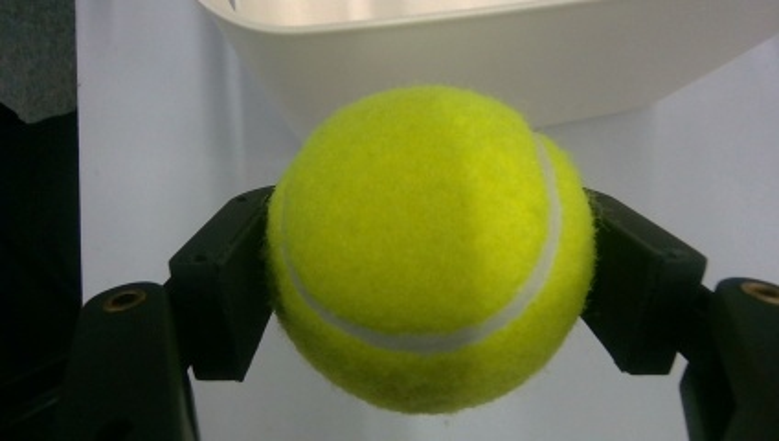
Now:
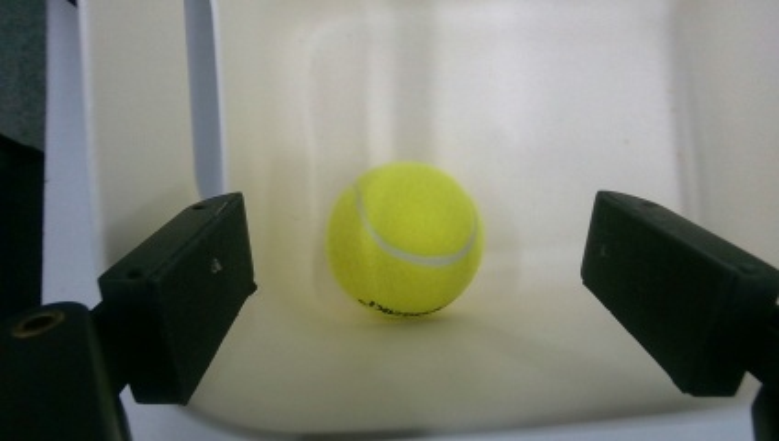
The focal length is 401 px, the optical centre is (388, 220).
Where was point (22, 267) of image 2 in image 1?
[53, 196]
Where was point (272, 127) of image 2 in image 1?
[270, 17]
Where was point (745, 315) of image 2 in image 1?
on the gripper
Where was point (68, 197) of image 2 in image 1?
[98, 97]
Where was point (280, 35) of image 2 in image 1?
out of view
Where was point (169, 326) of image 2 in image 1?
on the gripper
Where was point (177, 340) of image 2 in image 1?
on the gripper
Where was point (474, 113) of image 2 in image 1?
out of view
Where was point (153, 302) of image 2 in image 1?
on the gripper
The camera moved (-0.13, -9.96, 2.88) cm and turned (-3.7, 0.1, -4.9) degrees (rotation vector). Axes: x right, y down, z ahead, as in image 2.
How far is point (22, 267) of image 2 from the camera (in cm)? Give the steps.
Match in image 1: (53, 196)
Lens distortion: small
Corrected for the turn = (53, 196) rotated by (3.7, -0.1, 4.9) degrees = (53, 141)
Shift in y = 141 - 267 = -126 px
Pixels from centre = 141 - 220 = -79 px
Depth = (focal length * move down - pixels from centre * move ahead) / shift = (401 * (-9.96) - (-79) * 2.88) / (-126) = (-3993.96 - (-227.52)) / (-126) = -3766.44 / (-126) = 29.9 cm
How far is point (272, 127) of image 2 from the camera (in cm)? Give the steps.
Match in image 1: (270, 17)
Lens distortion: small
Corrected for the turn = (270, 17) rotated by (3.7, -0.1, 4.9) degrees = (284, -27)
Shift in y = -27 - 127 = -154 px
Pixels from centre = -27 - 220 = -247 px
Depth = (focal length * move down - pixels from centre * move ahead) / shift = (401 * (-9.96) - (-247) * 2.88) / (-154) = (-3993.96 - (-711.36)) / (-154) = -3282.6 / (-154) = 21.3 cm
